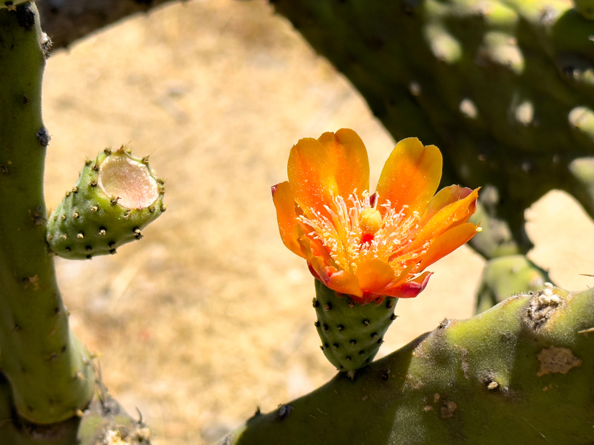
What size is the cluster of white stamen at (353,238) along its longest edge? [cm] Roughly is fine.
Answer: It comes to about 4 centimeters.
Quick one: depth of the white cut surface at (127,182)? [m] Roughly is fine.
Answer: Maybe 0.33 meters.
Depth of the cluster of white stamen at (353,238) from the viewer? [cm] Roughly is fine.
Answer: 32 centimeters or so.
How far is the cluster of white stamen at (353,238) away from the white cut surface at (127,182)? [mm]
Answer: Best guess: 76 millimeters.
